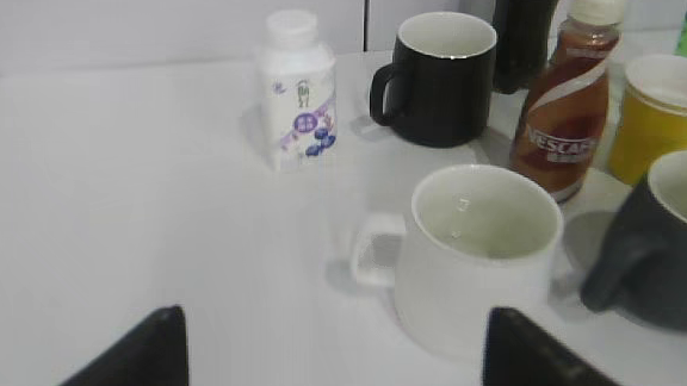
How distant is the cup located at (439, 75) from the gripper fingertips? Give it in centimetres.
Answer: The cup located at (439, 75) sits 38.0 centimeters from the gripper's fingertips.
